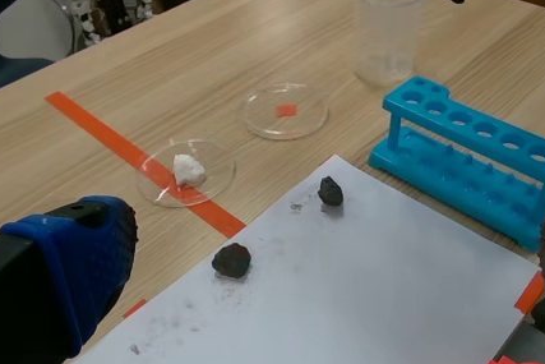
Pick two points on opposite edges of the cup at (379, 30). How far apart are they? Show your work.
Real size ≈ 6.6 cm
Edges: (356, 28), (419, 35)
Size in the image = √((419 − 356)² + (35 − 28)²) = 63 px
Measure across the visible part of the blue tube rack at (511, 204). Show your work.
Real size ≈ 7.7 cm
Edges: (447, 202), (489, 116)
Size in the image = √((489 − 447)² + (202 − 116)²) = 96 px
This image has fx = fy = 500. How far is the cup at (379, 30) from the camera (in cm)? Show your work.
Depth = focal length × real size ÷ size in the image = 500 × 6.6 ÷ 63 = 52.4 cm
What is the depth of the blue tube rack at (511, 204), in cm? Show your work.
Depth = focal length × real size ÷ size in the image = 500 × 7.7 ÷ 96 = 40.1 cm
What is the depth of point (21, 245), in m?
0.082
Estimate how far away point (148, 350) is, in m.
0.349
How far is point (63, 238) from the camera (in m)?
0.089
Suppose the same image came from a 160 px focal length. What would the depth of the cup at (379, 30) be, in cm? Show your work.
Depth = focal length × real size ÷ size in the image = 160 × 6.6 ÷ 63 = 16.8 cm
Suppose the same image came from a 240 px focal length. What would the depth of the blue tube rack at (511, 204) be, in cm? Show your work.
Depth = focal length × real size ÷ size in the image = 240 × 7.7 ÷ 96 = 19.2 cm
